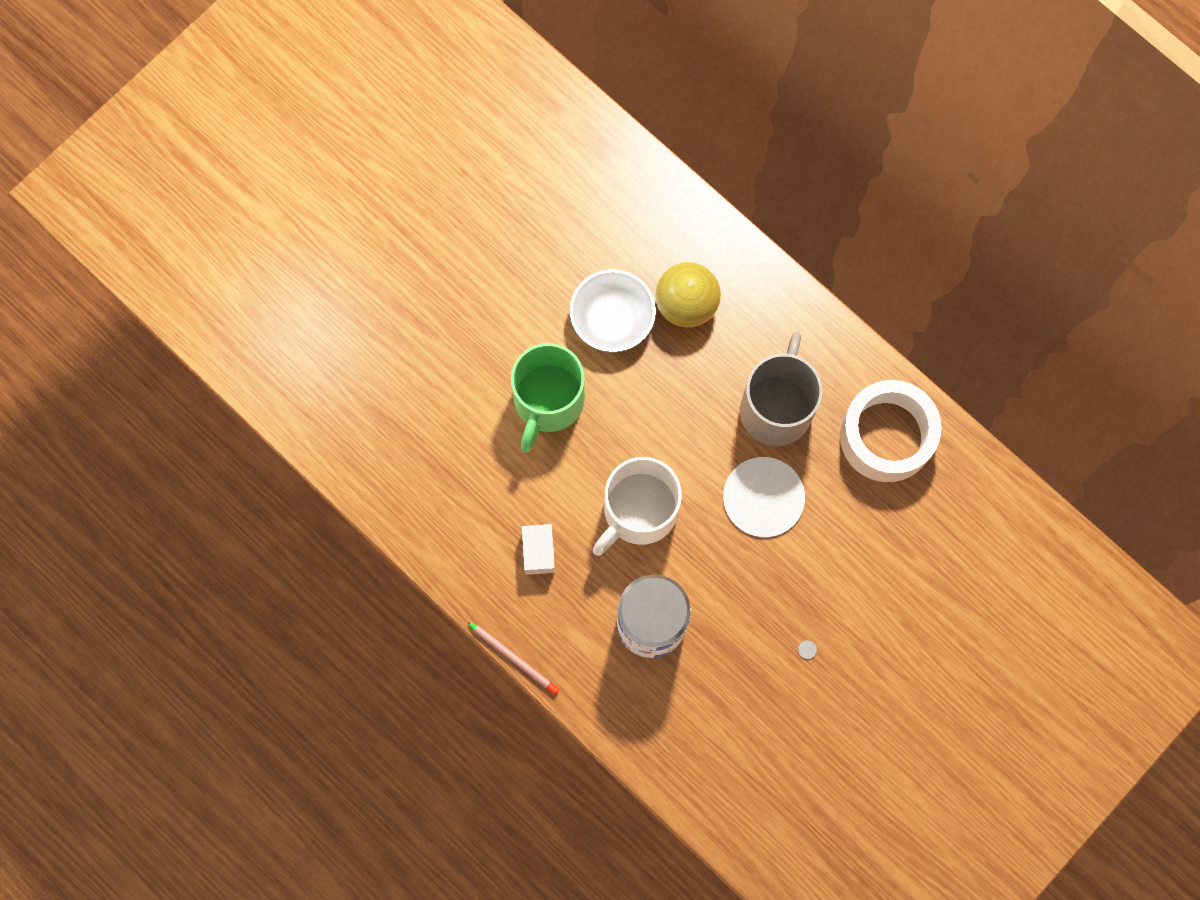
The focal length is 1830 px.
Question: how far away is the coaster seen at (764, 497) from the spot at (734, 421)
No need to be exact.
Answer: 0.1 m

Question: Give me the depth of the spot at (589, 764). No need to be exact.
Answer: 2.8 m

Question: Find the distance between the can seen at (653, 615) and the camera. No need to be exact.
Answer: 1.9 m

Question: What's the distance from my viewpoint to the pen seen at (514, 659)? No need to be exact.
Answer: 2.0 m

Question: Distance of the mug seen at (640, 503) from the lens? No need to be exact.
Answer: 2.0 m

